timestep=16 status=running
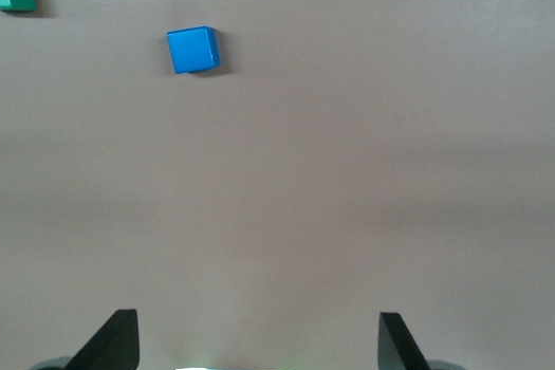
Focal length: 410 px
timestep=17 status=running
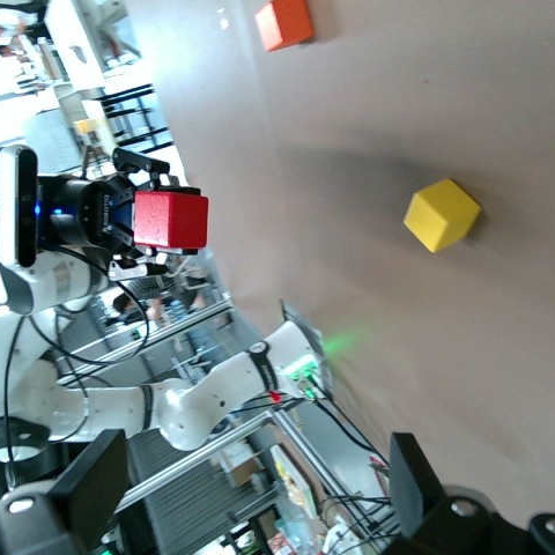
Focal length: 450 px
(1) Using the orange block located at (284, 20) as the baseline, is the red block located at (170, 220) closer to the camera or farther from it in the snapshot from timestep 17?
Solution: closer
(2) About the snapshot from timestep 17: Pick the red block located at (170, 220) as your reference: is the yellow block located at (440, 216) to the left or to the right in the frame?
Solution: right
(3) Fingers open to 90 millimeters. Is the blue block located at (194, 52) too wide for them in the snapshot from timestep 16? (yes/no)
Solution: no
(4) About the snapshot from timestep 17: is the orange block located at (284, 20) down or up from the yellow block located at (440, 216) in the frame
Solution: up
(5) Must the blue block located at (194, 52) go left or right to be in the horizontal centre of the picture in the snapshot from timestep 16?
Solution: right
